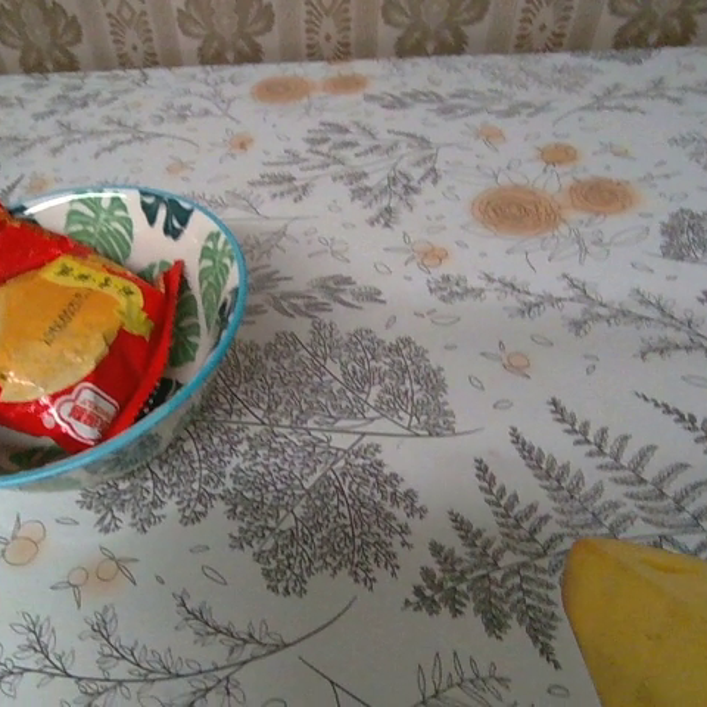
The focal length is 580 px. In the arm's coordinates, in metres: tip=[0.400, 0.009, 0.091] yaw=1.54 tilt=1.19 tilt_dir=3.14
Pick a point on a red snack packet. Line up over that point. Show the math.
Red snack packet: at (16, 332)
Where the gripper would land: (303, 688)
Error right in the image ≈ -0.082 m
Error up in the image ≈ 0.091 m
Image right, in the arm's axes = (cos(yaw), sin(yaw)) = (cos(1.54), sin(1.54)) = (0.031, 1.000)
Image up, in the arm's axes = (-sin(yaw), cos(yaw)) = (-1.000, 0.031)
Move = error right × image right + error up × image up = -0.082 × (0.031, 1.000) + 0.091 × (-1.000, 0.031) = (-0.094, -0.079) m
Goal = tip + move = (0.400, 0.009) + (-0.094, -0.079) = (0.306, -0.070) m
Length of the move = √((-0.094)² + (-0.079)²) = 0.123 m
Lined up to begin with (within 0.02 m)? 0.123 ≥ 0.02, so no
